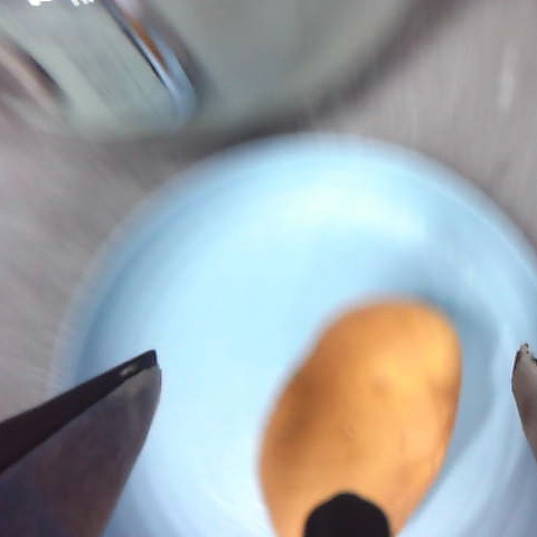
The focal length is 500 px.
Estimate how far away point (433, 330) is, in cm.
16.0
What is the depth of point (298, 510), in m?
0.148
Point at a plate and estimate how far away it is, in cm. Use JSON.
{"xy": [283, 232], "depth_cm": 22.6}
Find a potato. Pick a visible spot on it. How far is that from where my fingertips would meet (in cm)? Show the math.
Where the fingertips would meet: pixel (338, 364), depth ≈ 13.4 cm
Potato: pixel (360, 424), depth ≈ 14.8 cm
Forward = object depth − fingertip depth = 14.8 − 13.4 = 1.4 cm
Right of the fingertips ≈ 0.6 cm
Down from the fingertips ≈ 2.0 cm
Straight-line distance = √(forward² + right² + down²) = √(1.4² + 0.6² + 2.0²) = 2.5 cm
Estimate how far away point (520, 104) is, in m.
0.232
